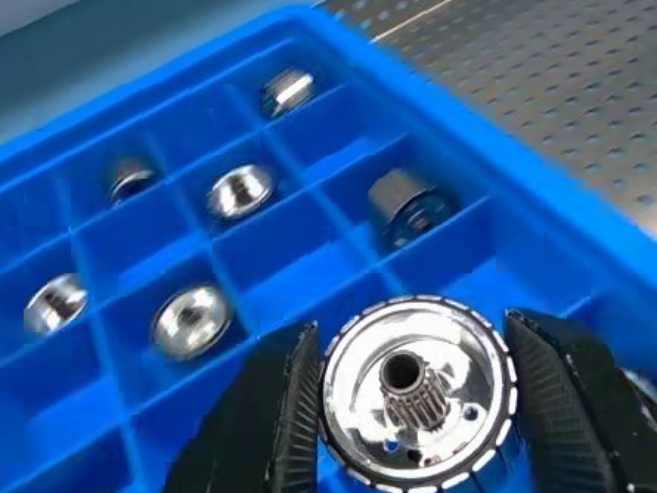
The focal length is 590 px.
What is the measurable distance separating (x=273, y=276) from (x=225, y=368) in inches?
2.65

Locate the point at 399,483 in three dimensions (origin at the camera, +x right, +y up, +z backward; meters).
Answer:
(0.011, -0.038, -0.091)

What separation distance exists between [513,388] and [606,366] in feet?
0.06

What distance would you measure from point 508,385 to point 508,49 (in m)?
0.30

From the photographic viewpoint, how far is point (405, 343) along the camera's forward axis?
4.11 inches

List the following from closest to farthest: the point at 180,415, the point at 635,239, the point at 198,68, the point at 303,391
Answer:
the point at 303,391 < the point at 635,239 < the point at 180,415 < the point at 198,68

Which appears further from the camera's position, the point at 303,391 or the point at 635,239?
the point at 635,239

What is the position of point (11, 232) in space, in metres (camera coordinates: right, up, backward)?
(-0.155, 0.007, -0.288)

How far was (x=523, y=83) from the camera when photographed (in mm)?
325

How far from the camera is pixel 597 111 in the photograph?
29.7 centimetres

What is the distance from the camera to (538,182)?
18.3cm

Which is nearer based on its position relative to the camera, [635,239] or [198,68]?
[635,239]

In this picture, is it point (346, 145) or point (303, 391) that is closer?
point (303, 391)

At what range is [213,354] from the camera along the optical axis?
231 millimetres

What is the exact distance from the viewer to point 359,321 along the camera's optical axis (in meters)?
0.11

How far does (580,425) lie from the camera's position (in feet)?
0.23

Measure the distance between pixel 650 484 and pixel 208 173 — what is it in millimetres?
238

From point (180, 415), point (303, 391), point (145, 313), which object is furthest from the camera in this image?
point (145, 313)

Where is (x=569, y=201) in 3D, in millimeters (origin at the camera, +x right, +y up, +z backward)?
(74, 14, -176)

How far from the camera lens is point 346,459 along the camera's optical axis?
96 millimetres

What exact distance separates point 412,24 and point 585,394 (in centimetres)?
36.0

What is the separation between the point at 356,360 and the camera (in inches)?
4.09

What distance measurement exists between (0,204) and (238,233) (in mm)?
129
